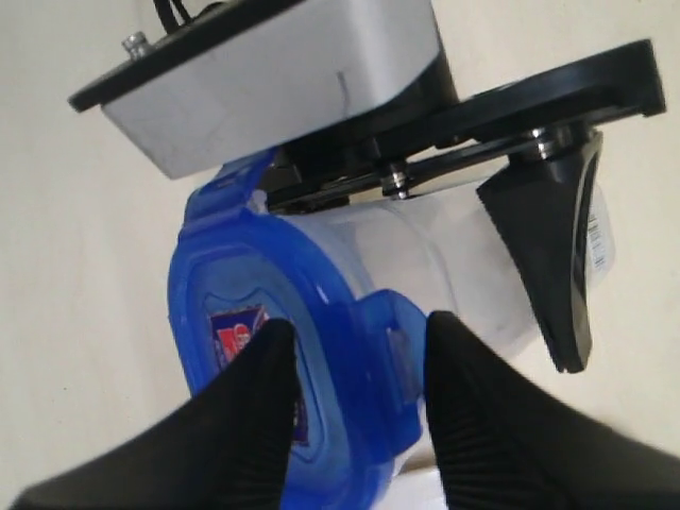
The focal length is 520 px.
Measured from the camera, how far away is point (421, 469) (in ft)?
0.829

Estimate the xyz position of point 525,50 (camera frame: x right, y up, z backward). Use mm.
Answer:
(86, 84, -242)

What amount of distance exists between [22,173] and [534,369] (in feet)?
0.850

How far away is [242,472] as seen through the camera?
0.062 meters

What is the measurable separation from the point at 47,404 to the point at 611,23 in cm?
31.8

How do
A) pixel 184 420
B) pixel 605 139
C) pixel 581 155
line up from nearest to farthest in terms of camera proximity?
pixel 184 420 → pixel 581 155 → pixel 605 139

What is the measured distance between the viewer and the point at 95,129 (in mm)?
248

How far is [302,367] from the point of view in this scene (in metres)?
0.110

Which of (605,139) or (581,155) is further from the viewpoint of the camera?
(605,139)

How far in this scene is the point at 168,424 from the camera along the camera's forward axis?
0.073 meters

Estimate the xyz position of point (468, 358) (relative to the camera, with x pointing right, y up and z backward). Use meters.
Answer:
(0.023, -0.022, -0.093)

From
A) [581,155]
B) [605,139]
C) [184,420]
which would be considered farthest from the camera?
[605,139]

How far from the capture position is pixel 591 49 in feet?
0.793

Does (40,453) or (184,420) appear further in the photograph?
(40,453)

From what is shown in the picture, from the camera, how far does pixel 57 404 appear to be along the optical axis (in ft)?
0.835

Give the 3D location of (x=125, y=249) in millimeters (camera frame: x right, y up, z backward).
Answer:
(-101, -7, -251)

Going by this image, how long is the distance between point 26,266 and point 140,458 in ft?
0.747

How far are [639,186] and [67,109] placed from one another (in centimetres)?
26.8

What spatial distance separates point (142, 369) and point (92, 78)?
0.139m

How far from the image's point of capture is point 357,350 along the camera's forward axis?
104mm

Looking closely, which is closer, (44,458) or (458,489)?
(458,489)

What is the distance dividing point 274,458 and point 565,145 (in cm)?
8.5

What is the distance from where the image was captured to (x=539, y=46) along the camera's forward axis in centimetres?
24.2
